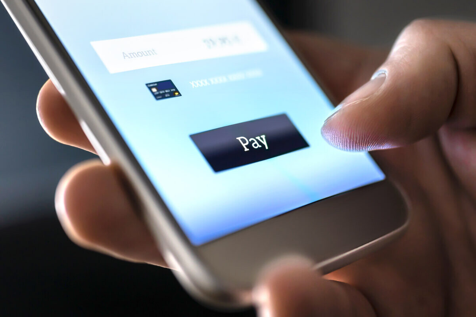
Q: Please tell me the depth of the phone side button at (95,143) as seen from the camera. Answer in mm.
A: approximately 201 mm
